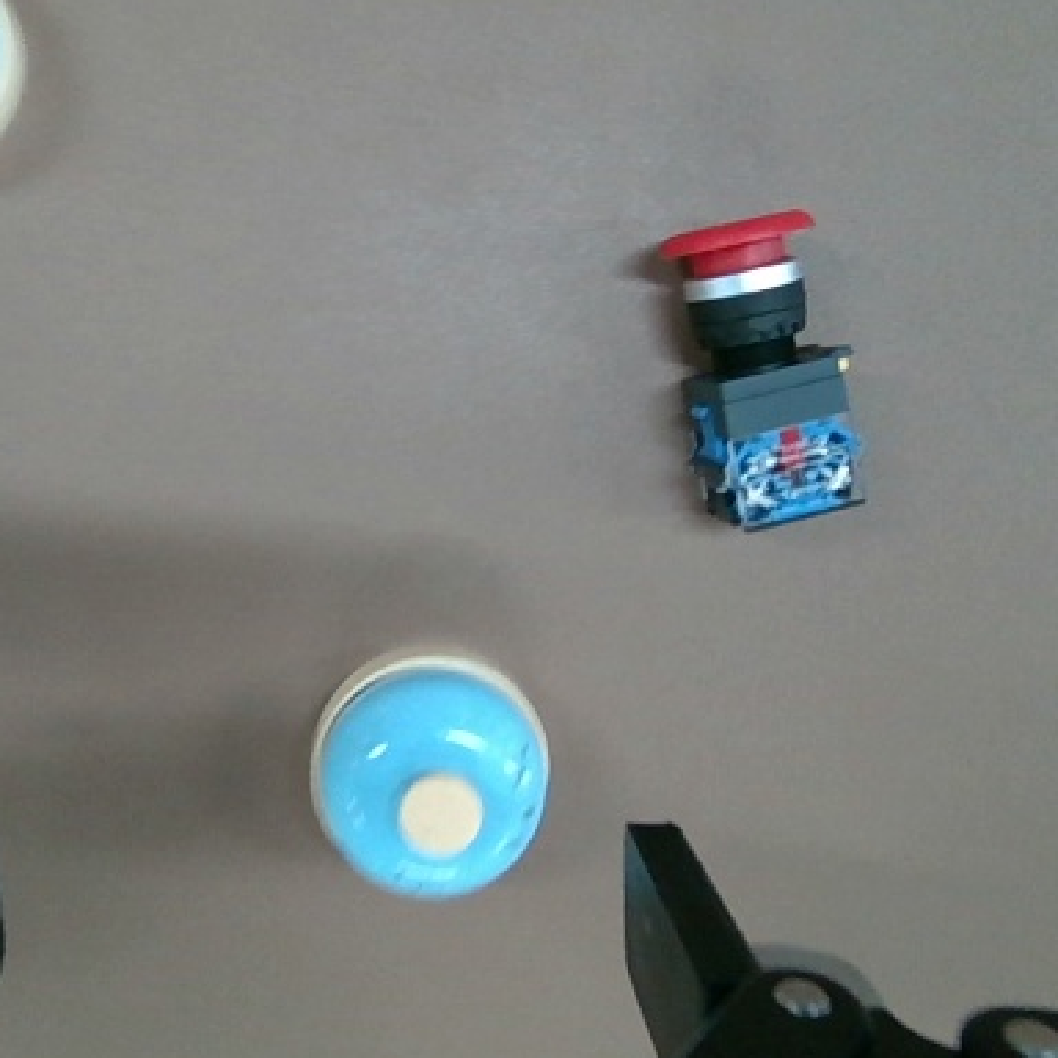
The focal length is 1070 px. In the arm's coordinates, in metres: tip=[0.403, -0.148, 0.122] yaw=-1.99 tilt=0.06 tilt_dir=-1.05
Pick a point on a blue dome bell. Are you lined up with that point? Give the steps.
Blue dome bell: at (431, 775)
Going straight down, the gripper lands at: (319, 643)
Offset right in the image ≈ 0.028 m
Offset up in the image ≈ -0.026 m
Image right, in the arm's axes = (cos(yaw), sin(yaw)) = (cos(-1.99), sin(-1.99)) = (-0.407, -0.913)
Image up, in the arm's axes = (-sin(yaw), cos(yaw)) = (0.913, -0.407)
Move = offset right · image right + offset up · image up = 0.028 · (-0.407, -0.913) + (-0.026) · (0.913, -0.407) = (-0.035, -0.015) m
Target = tip + move = (0.403, -0.148) + (-0.035, -0.015) = (0.368, -0.163) m
Distance to move = √((-0.035)² + (-0.015)²) = 0.038 m
Lined up (within 0.02 m)? 0.038 ≥ 0.02, so no
